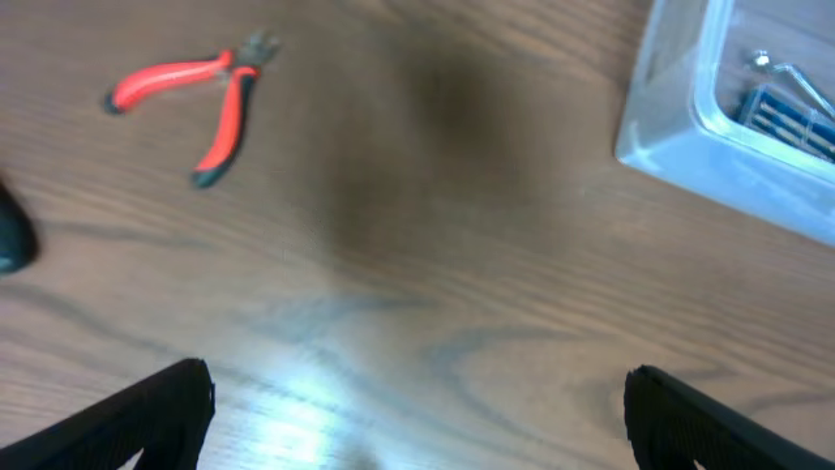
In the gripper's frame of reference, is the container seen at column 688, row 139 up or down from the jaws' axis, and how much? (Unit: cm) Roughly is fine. Move 2 centimeters up.
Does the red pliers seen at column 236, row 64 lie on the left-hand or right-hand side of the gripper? Hmm, left.
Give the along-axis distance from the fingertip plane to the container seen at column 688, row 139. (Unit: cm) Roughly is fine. Roughly 15 centimeters.
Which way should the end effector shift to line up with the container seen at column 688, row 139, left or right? Right, no doubt.
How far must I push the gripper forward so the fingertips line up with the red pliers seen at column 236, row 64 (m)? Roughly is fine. Looks like 0.22 meters.
